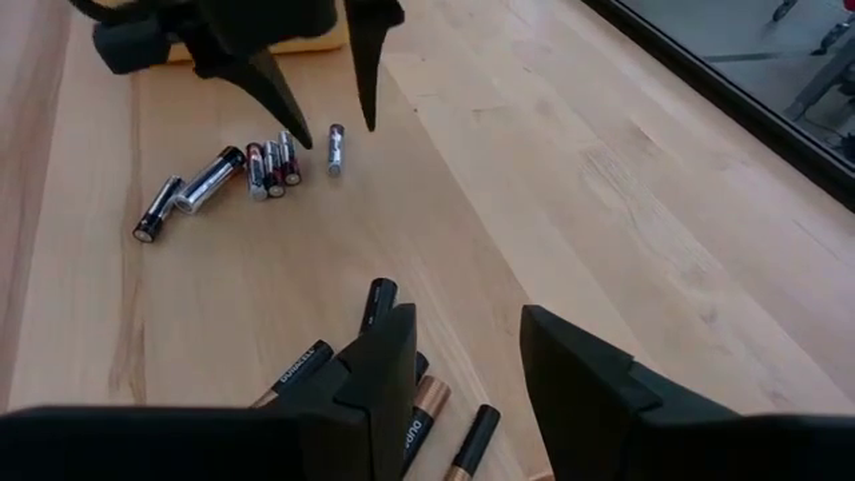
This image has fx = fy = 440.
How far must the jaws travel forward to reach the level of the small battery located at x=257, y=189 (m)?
0.149 m from the fingertips.

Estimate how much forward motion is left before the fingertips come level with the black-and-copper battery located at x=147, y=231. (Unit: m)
Looks like 0.114 m.

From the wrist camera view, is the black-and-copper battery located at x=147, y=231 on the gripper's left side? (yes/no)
yes

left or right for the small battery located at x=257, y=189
Hmm, left.

